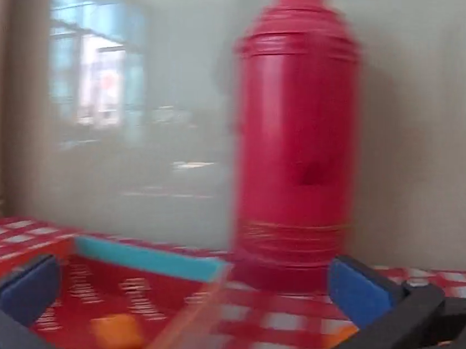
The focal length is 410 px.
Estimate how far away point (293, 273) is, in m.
0.434
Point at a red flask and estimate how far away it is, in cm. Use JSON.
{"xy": [300, 57], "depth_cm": 41.3}
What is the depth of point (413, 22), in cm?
51.5
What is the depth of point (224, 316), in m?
0.378
